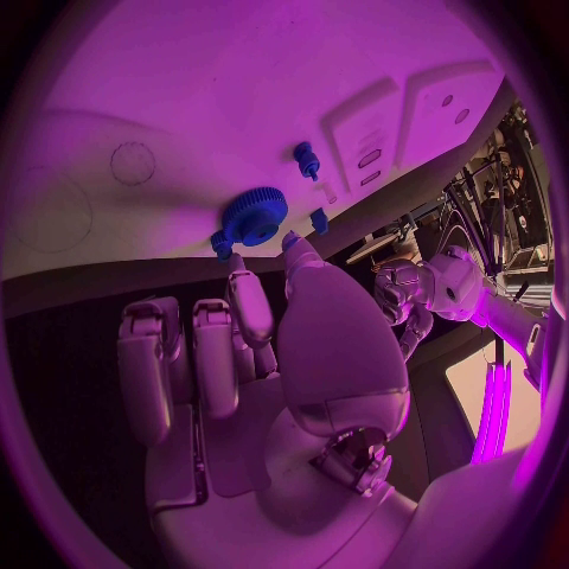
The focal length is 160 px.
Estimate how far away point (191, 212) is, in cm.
10.2
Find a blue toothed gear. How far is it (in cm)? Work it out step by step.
Pixel: (255, 216)
Edge pixels: (231, 240), (280, 190)
Apparent size = √((280 − 231)² + (240 − 190)²) = 70 px
Actual size ≈ 5.4 cm
Distance = focal length × actual size ÷ apparent size = 160 × 5.4 ÷ 70 = 12.3 cm
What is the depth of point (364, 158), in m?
0.108
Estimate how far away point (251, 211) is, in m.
0.116
